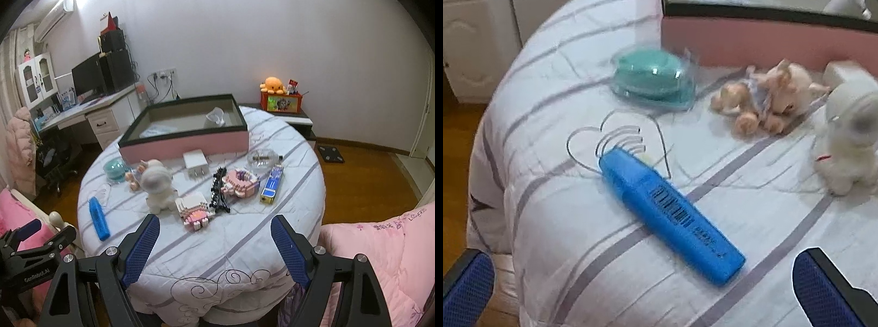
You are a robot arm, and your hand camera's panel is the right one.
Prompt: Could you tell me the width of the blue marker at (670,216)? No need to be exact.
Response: about 3 cm

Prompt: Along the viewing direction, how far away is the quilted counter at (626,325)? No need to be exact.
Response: about 17 cm

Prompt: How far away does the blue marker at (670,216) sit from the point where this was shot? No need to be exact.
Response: about 19 cm

